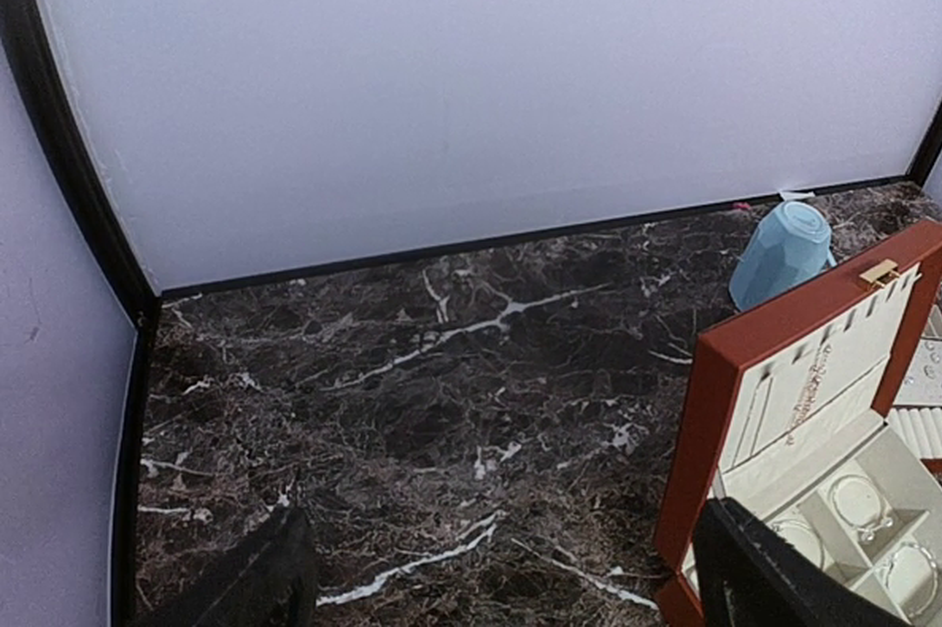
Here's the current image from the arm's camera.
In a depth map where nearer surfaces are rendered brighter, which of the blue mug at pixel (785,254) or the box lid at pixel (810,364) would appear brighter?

The box lid

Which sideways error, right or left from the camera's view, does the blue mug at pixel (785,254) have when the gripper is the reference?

Right

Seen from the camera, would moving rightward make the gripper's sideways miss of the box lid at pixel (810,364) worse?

No

